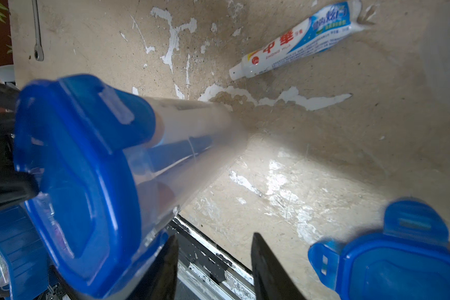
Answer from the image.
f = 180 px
Does the toothpaste tube have a width larger than 47 mm?
No.
Seen from the camera, which is farther off, the blue lid located at (399, 264) or the wrench?
The wrench.
